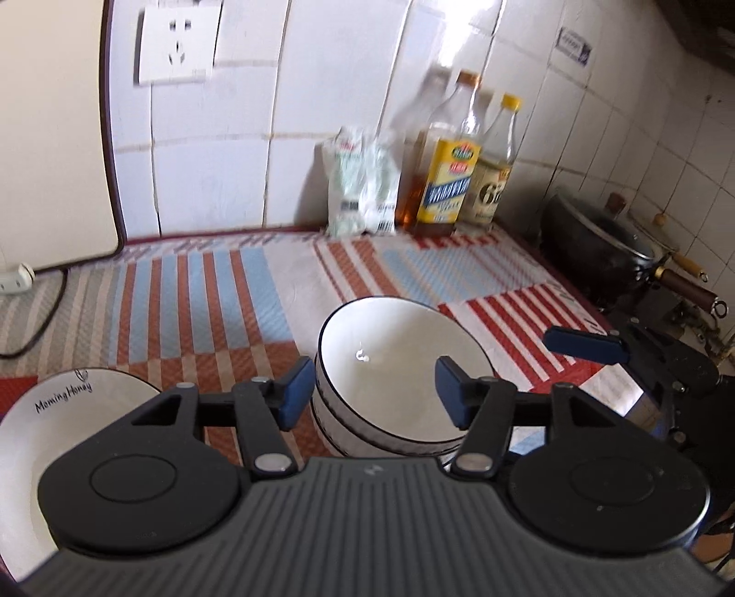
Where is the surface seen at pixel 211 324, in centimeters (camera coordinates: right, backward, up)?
(-15.6, -30.8, -4.0)

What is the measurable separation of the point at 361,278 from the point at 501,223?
1.228 ft

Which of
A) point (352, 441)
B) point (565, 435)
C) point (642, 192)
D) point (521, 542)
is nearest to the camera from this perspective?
point (521, 542)

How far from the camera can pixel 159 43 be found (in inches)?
9.49

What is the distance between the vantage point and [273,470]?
0.06m

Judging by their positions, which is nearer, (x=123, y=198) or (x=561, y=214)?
(x=123, y=198)

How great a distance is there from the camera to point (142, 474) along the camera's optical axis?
49mm

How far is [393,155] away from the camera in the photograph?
0.46m

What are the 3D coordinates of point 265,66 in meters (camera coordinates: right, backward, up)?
(-0.121, -0.321, 0.248)

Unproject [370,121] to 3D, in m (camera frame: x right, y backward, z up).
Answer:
(0.000, -0.427, 0.218)

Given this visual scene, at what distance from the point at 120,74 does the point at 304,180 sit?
287 millimetres

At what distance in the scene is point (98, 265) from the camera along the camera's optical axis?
323 millimetres

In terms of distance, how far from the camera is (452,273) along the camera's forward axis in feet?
1.52

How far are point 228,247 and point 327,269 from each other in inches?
5.12

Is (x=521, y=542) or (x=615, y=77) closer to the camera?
(x=521, y=542)

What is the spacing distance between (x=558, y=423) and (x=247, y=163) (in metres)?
0.43

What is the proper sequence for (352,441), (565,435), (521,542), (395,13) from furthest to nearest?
(395,13) → (352,441) → (565,435) → (521,542)

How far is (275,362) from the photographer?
295mm

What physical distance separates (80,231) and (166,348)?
19.4 centimetres

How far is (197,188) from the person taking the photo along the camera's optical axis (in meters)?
0.38

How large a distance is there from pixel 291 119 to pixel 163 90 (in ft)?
0.54

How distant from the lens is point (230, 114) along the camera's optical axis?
1.124 ft
